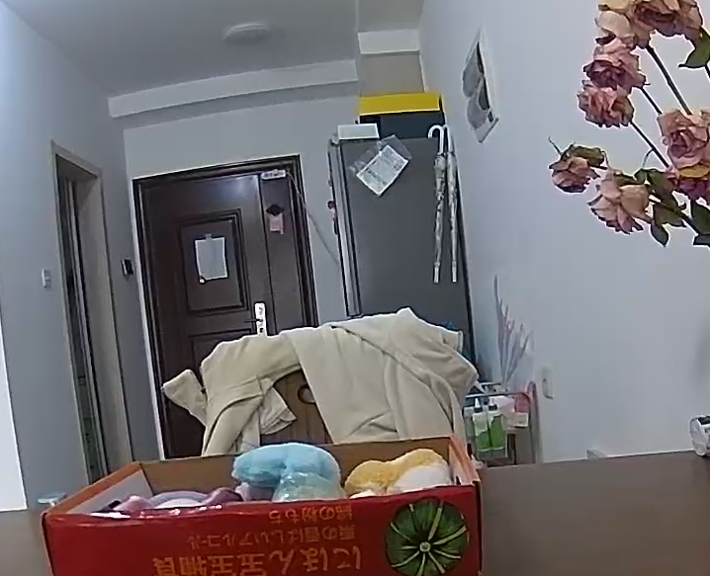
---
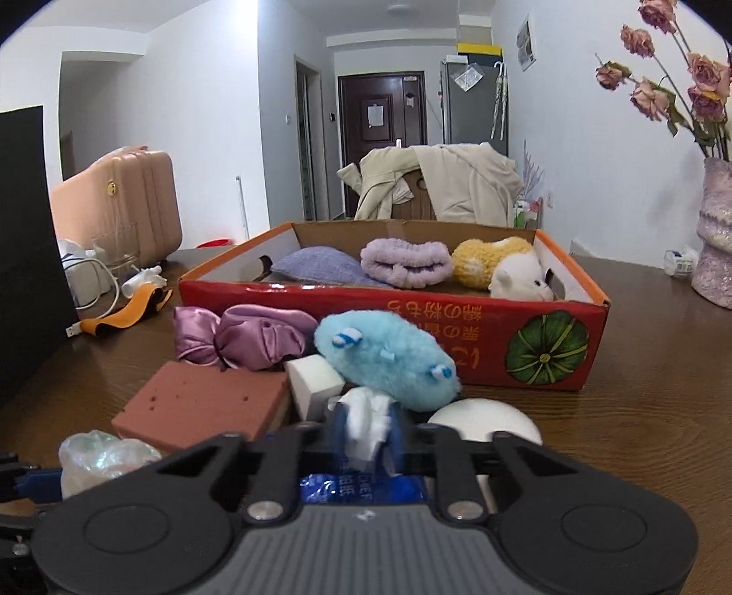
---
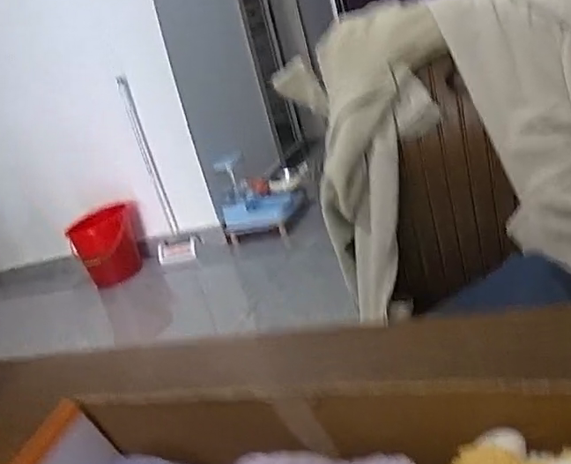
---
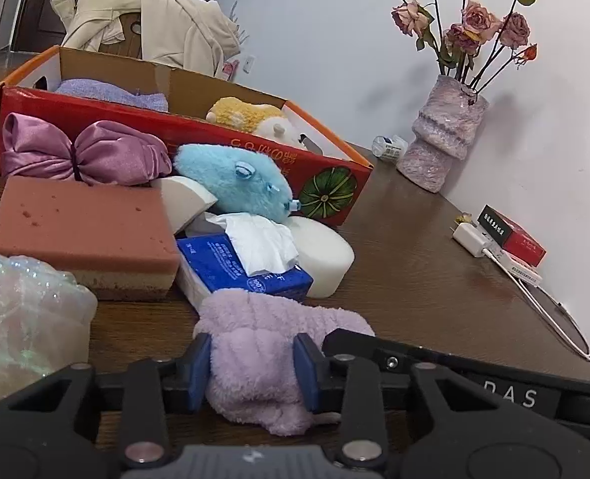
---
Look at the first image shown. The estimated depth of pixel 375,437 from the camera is 1.34 m.
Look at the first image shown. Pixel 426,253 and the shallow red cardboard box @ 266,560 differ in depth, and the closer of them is the shallow red cardboard box @ 266,560.
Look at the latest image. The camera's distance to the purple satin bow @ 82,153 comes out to 0.20 m.
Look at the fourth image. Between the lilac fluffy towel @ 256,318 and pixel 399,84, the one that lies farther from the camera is pixel 399,84.
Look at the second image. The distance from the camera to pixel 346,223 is 0.43 m.
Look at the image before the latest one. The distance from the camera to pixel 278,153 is 3.57 m.
